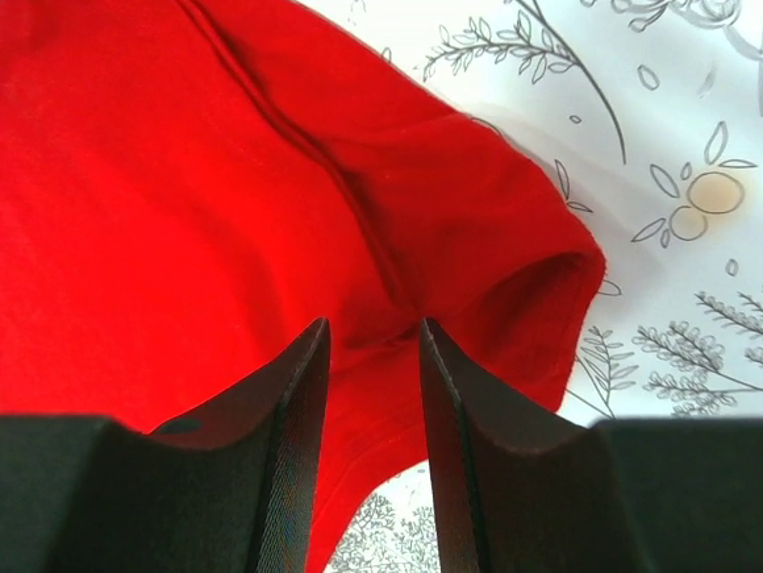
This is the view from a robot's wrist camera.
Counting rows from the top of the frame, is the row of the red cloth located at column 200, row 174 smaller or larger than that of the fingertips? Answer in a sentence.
The row number is smaller for the red cloth located at column 200, row 174.
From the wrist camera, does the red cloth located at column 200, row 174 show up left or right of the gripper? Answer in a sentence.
The answer is left.
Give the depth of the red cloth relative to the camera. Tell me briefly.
Around 17.8 cm.
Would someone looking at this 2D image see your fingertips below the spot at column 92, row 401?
No.
